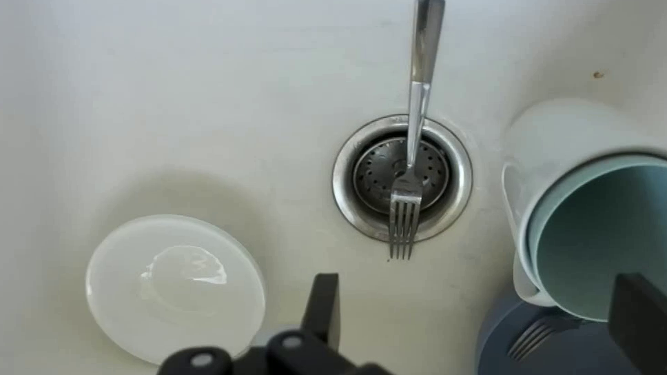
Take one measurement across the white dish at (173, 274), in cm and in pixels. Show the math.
Physical size ≈ 13.9 cm
Opposite edges: (86, 296), (262, 278)
Size in the image = √((262 - 86)² + (296 - 278)²) = 177 px
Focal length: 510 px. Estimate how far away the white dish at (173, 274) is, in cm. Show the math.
Depth = focal length · physical size / size in the image = 510 · 13.9 / 177 = 40.1 cm
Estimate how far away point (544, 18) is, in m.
0.347
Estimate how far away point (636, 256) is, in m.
0.292
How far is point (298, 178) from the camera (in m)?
0.403
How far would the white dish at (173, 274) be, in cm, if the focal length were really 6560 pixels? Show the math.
Depth = focal length · physical size / size in the image = 6560 · 13.9 / 177 = 515.2 cm
